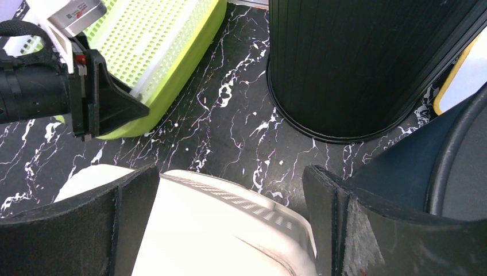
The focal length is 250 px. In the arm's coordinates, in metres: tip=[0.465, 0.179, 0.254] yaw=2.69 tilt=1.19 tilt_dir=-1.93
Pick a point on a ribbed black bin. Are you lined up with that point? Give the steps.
Ribbed black bin: pixel (362, 52)
Where the gripper would land if it went straight down: (265, 195)
Gap right in the picture: about 0.095 m
Gap up in the picture: about 0.091 m
Picture right, in the arm's axes = (cos(yaw), sin(yaw)) = (cos(2.69), sin(2.69)) = (-0.900, 0.436)
Picture up, in the arm's axes = (-sin(yaw), cos(yaw)) = (-0.436, -0.900)
Move = gap right * picture right + gap up * picture up = 0.095 * (-0.900, 0.436) + 0.091 * (-0.436, -0.900) = (-0.125, -0.040) m
New position = tip + move = (0.465, 0.179) + (-0.125, -0.040) = (0.340, 0.139) m
Length of the move = sqrt((-0.125)^2 + (-0.040)^2) = 0.131 m
Lined up (within 0.02 m)? 0.131 >= 0.02, so no
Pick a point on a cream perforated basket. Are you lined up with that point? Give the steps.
Cream perforated basket: pixel (151, 37)
Where the gripper would land if it went straight down: (265, 195)
Gap right in the picture: about -0.202 m
Gap up in the picture: about 0.289 m
Picture right, in the arm's axes = (cos(yaw), sin(yaw)) = (cos(2.69), sin(2.69)) = (-0.900, 0.436)
Picture up, in the arm's axes = (-sin(yaw), cos(yaw)) = (-0.436, -0.900)
Move = gap right * picture right + gap up * picture up = -0.202 * (-0.900, 0.436) + 0.289 * (-0.436, -0.900) = (0.056, -0.348) m
New position = tip + move = (0.465, 0.179) + (0.056, -0.348) = (0.521, -0.169) m
Length of the move = sqrt(0.056^2 + (-0.348)^2) = 0.352 m
Lined up (within 0.02 m)? 0.352 >= 0.02, so no
